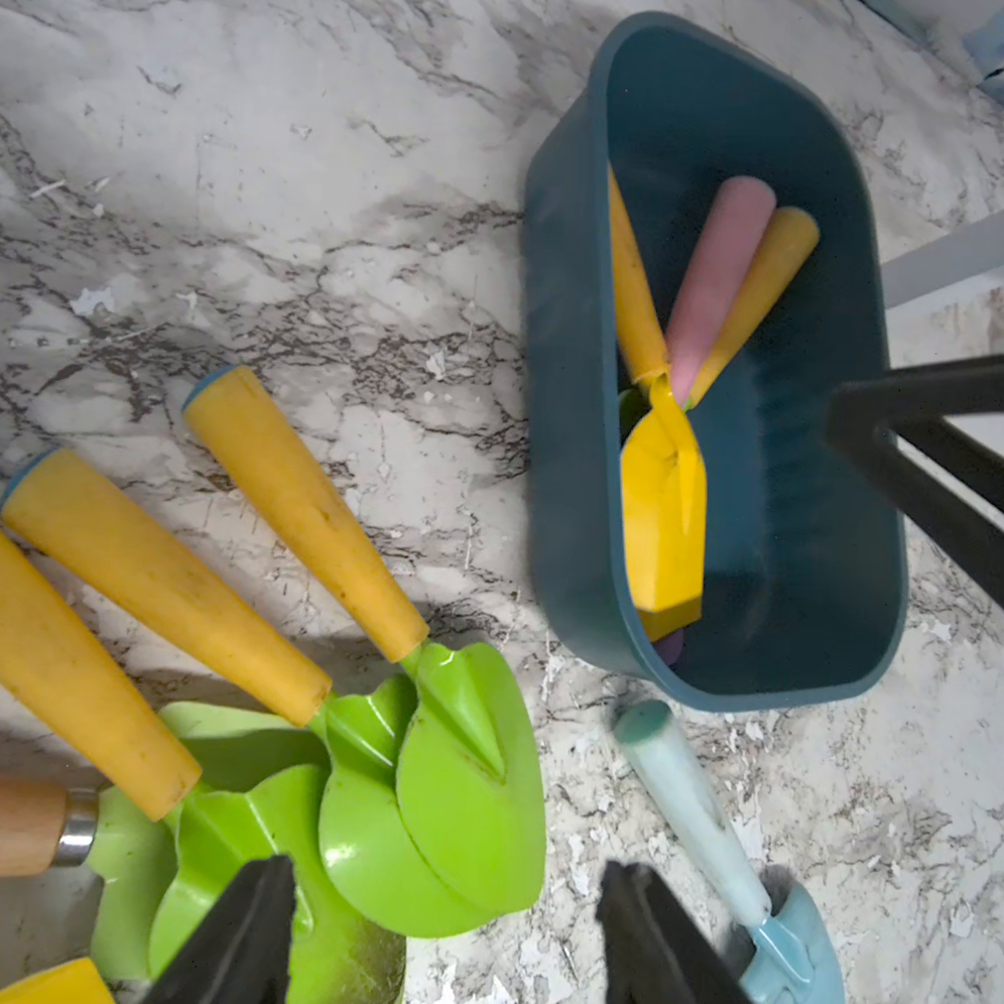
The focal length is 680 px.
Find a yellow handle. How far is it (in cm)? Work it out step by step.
Position in the image: (237, 420)
Endpoints: (207, 381), (410, 652)
Apparent size = sqrt((410 - 207)**2 + (652 - 381)**2) = 339 px
Real size ~ 10.1 cm
Depth = focal length * real size / apparent size = 680 * 10.1 / 339 = 20.3 cm
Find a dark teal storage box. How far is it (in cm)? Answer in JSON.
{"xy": [687, 114], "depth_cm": 29.9}
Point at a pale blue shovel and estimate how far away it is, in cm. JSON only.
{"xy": [794, 984], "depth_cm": 30.3}
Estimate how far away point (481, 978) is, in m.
0.25
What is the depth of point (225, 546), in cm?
22.3
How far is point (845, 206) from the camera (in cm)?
31.1
